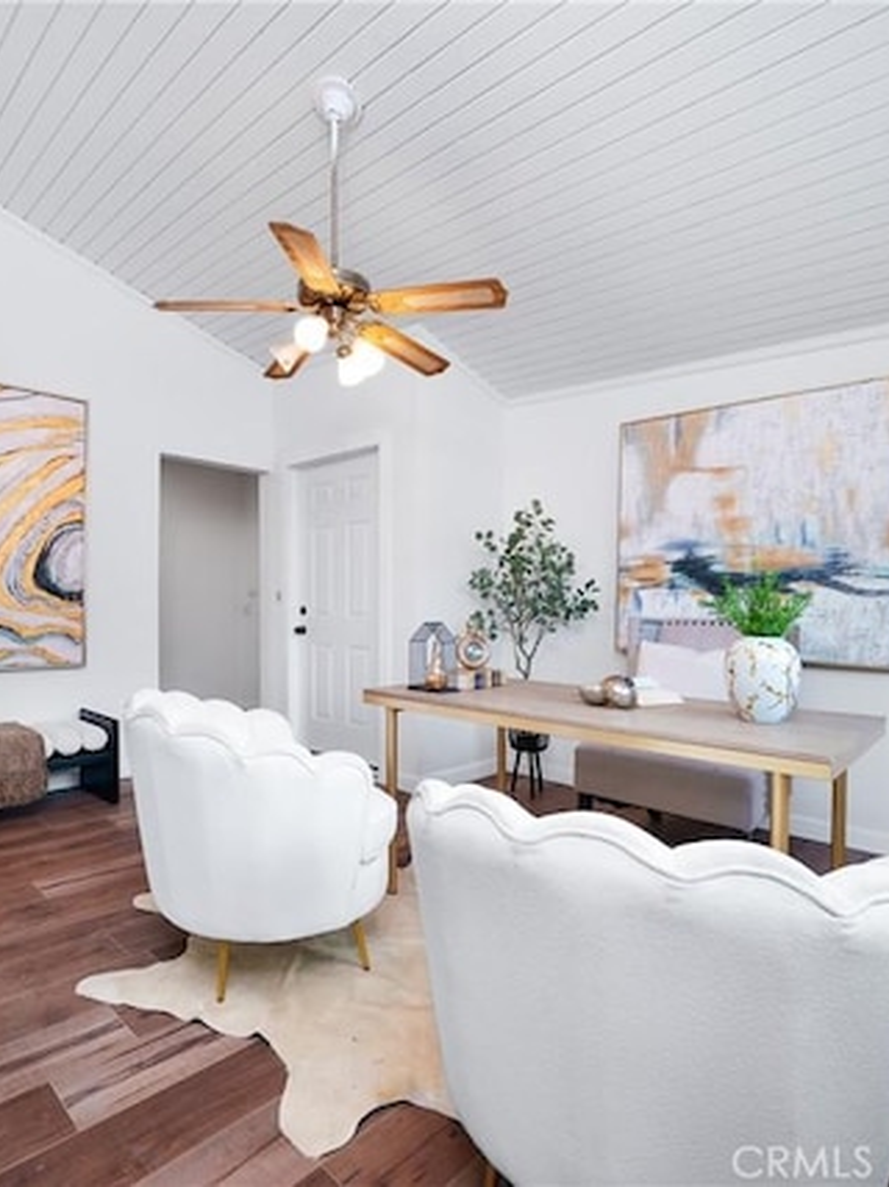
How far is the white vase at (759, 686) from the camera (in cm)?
227.9
